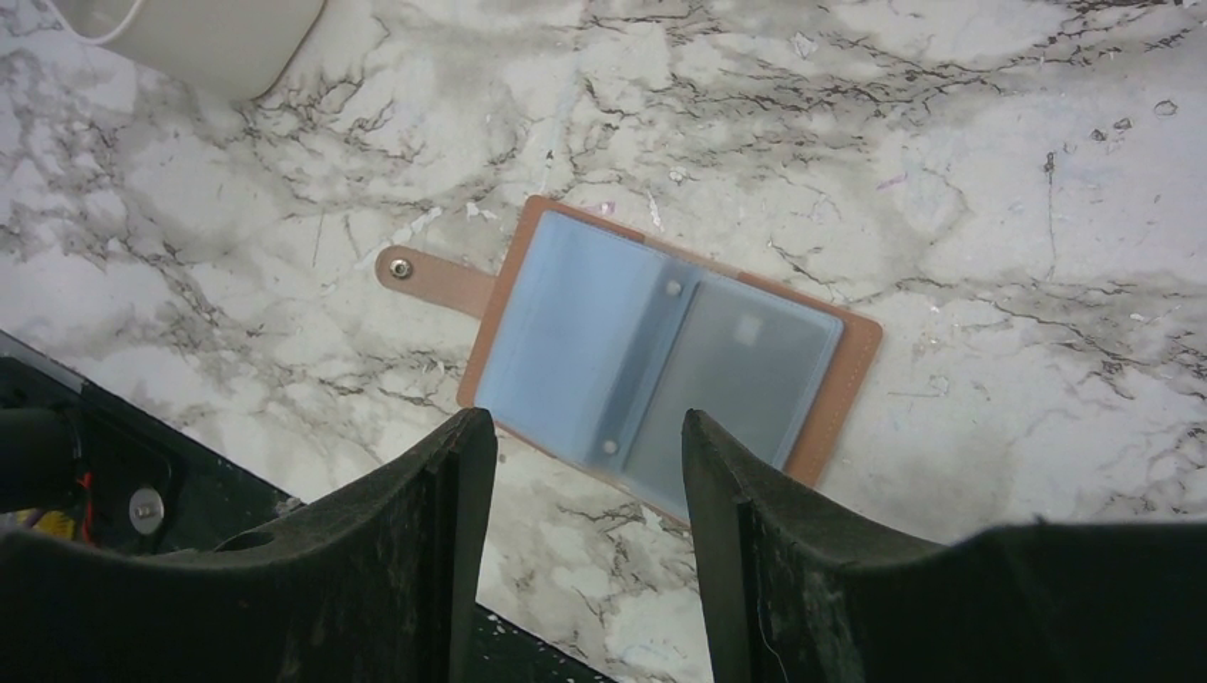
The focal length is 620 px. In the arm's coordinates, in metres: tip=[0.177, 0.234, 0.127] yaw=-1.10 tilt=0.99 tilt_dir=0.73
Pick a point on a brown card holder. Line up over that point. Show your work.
Brown card holder: at (441, 283)
Going straight down, the gripper lands at: (696, 408)
Gap right in the picture ≈ -0.118 m
Gap up in the picture ≈ 0.059 m
Picture right, in the arm's axes = (cos(yaw), sin(yaw)) = (cos(-1.10), sin(-1.10)) = (0.454, -0.891)
Picture up, in the arm's axes = (-sin(yaw), cos(yaw)) = (0.891, 0.454)
Move = gap right * picture right + gap up * picture up = -0.118 * (0.454, -0.891) + 0.059 * (0.891, 0.454) = (-0.001, 0.132) m
New position = tip + move = (0.177, 0.234) + (-0.001, 0.132) = (0.176, 0.366) m
Length of the move = sqrt((-0.001)^2 + 0.132^2) = 0.132 m
Lined up before moving (within 0.02 m)? 0.132 >= 0.02, so no
